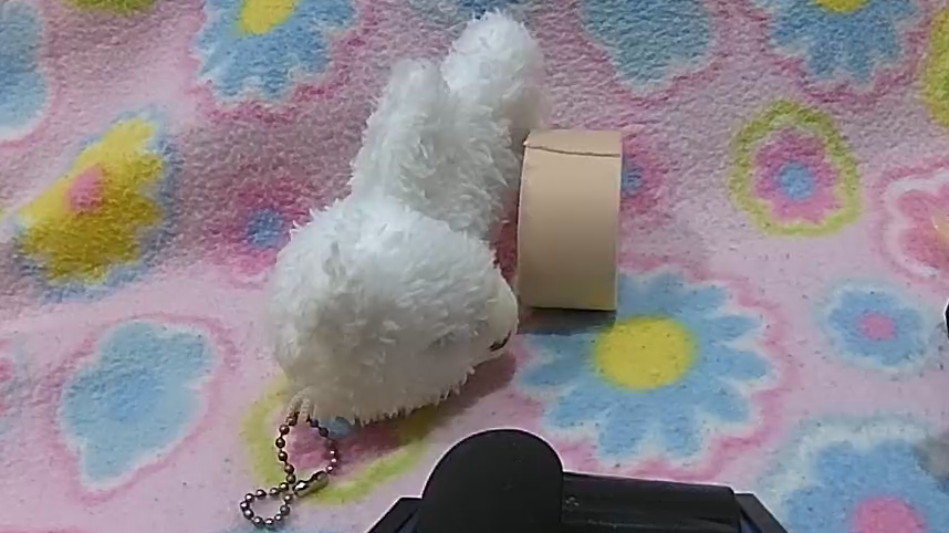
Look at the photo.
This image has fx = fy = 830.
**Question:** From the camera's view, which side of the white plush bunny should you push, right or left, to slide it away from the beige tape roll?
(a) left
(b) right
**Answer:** b

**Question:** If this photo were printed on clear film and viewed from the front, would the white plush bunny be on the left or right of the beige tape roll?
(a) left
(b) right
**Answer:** a

